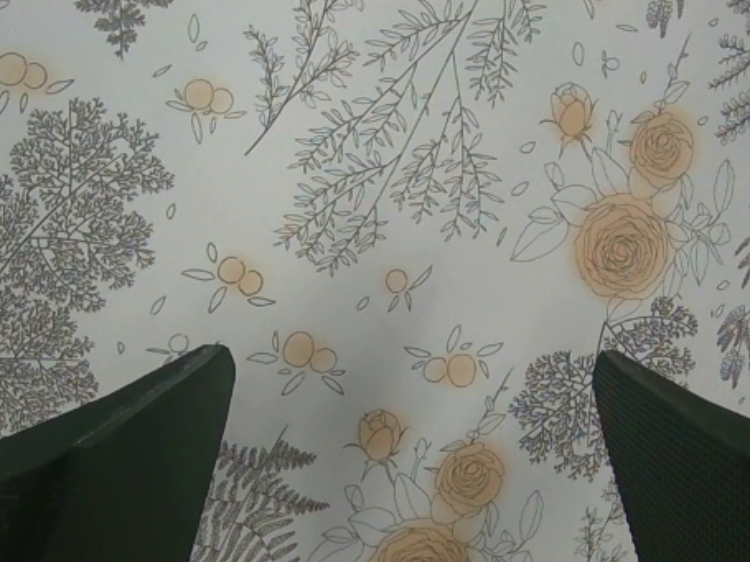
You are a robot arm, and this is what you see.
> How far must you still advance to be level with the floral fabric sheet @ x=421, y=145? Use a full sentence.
Along the gripper's pointing direction, the floral fabric sheet @ x=421, y=145 lies ahead of the fingertips by 4.2 in.
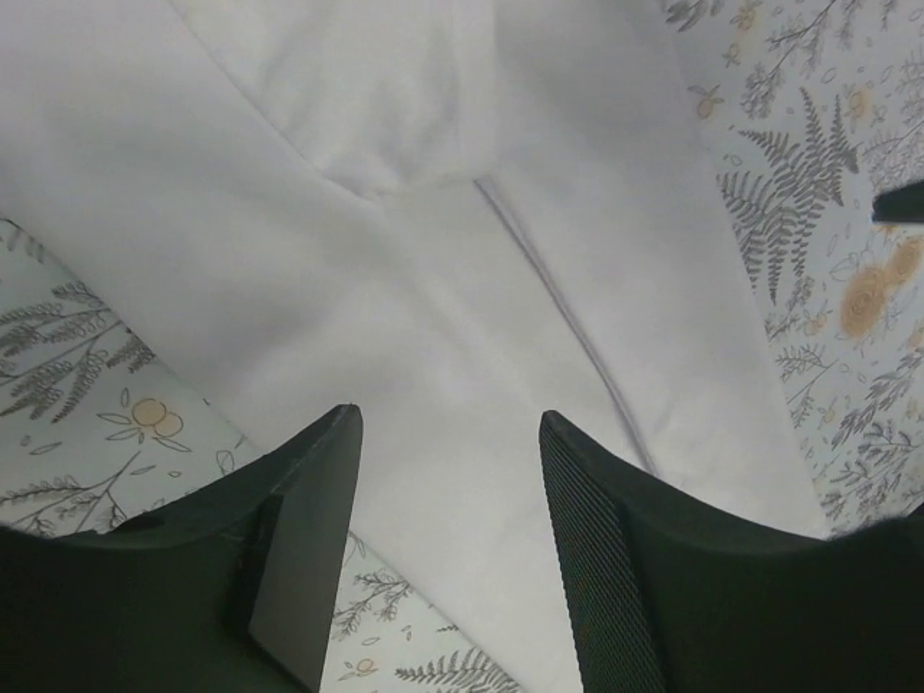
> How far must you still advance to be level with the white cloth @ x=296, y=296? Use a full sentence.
Along the gripper's pointing direction, the white cloth @ x=296, y=296 lies ahead of the fingertips by 2.6 in.
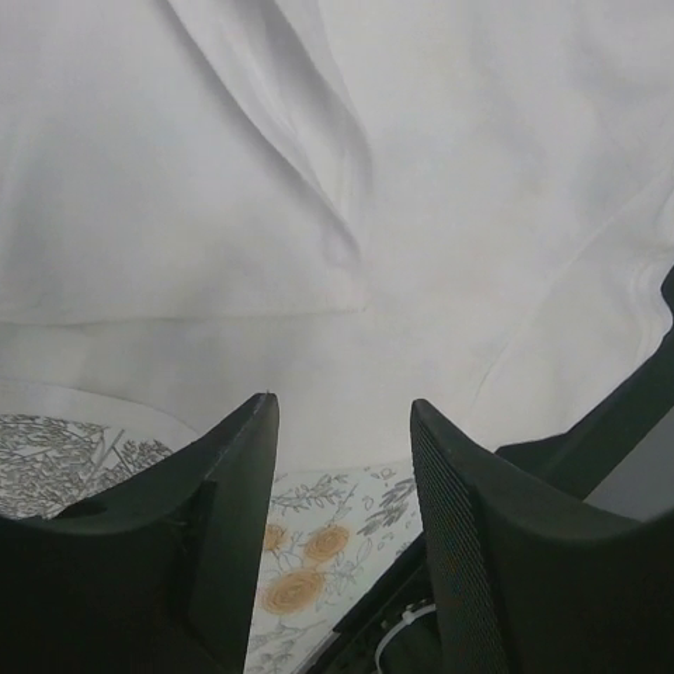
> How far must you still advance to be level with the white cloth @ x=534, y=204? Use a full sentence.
Along the gripper's pointing direction, the white cloth @ x=534, y=204 lies ahead of the fingertips by 5.1 in.
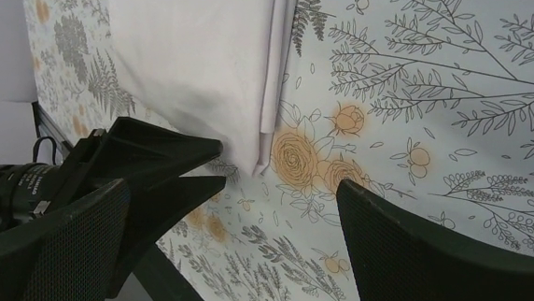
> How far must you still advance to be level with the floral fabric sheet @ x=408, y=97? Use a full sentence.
Along the gripper's pointing direction, the floral fabric sheet @ x=408, y=97 lies ahead of the fingertips by 2.2 in.
